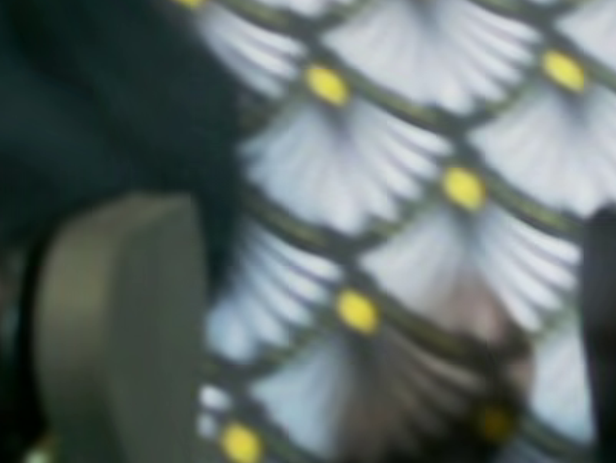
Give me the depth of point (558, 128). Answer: 13.8 cm
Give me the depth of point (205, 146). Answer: 13.9 cm
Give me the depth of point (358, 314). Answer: 13.1 cm
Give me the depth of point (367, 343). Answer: 12.9 cm
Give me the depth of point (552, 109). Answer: 13.9 cm
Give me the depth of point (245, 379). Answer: 12.8 cm
